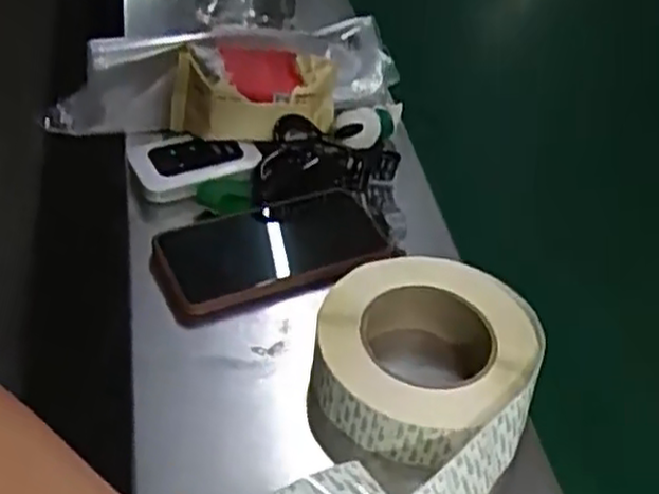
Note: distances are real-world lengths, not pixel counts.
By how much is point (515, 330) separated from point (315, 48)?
31.9 centimetres

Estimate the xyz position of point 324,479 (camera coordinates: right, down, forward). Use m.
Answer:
(-0.003, 0.121, 0.413)

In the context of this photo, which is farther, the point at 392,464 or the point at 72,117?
the point at 72,117

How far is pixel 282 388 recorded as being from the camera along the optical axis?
50.2 cm

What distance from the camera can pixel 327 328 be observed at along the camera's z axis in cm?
46.7

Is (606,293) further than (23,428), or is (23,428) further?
(606,293)

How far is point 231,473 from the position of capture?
1.600ft

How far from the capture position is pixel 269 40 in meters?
0.674

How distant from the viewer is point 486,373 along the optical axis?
0.463 m

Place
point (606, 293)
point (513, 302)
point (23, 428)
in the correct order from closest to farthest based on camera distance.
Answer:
point (23, 428)
point (513, 302)
point (606, 293)

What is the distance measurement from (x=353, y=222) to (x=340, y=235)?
0.047ft

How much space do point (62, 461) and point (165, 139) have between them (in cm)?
33.5

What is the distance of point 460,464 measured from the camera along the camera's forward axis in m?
0.416

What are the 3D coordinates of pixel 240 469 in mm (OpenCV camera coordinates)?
(-55, 137, 489)

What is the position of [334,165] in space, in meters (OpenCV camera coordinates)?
(0.004, -0.063, 0.621)

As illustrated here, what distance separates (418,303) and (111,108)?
317 mm

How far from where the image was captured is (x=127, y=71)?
2.102 feet

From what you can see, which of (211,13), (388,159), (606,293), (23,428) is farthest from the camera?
(606,293)

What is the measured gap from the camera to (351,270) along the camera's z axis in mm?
527

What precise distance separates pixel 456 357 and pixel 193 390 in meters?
0.172

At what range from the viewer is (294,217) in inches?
24.06

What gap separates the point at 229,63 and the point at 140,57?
6.8 centimetres

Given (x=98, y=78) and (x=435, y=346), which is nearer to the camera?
(x=435, y=346)
